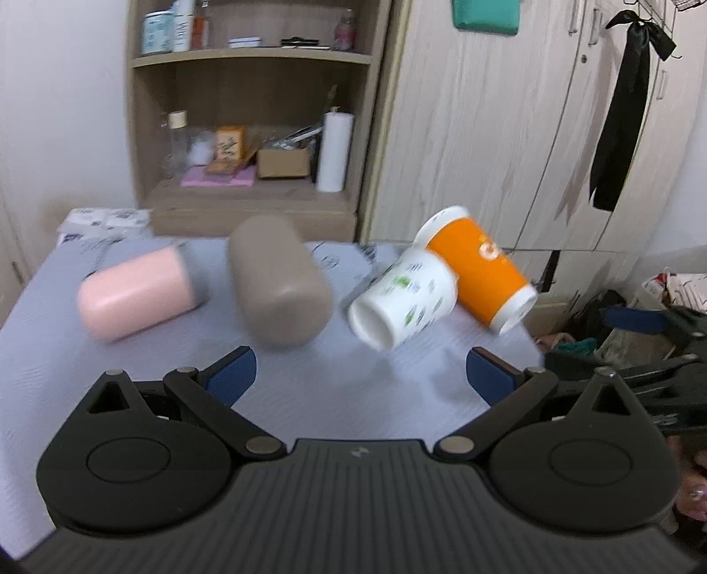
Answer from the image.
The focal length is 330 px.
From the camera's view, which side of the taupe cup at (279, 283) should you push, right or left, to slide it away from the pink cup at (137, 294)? left
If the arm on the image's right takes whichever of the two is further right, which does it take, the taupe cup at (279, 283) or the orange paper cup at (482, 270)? the orange paper cup
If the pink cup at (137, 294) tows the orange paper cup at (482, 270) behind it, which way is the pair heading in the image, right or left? left
